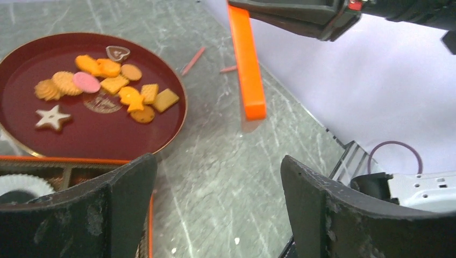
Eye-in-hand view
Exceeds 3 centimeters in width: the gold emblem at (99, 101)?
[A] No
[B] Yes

B

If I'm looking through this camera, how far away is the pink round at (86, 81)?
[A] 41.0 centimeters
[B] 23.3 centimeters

A

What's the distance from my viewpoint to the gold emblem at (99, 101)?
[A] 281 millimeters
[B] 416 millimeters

B

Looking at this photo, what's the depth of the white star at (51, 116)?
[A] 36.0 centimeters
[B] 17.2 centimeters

A

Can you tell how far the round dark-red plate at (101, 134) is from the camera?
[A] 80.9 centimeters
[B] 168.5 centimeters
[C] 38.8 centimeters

C

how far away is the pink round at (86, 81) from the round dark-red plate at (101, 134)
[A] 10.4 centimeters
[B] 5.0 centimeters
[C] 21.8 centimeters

A

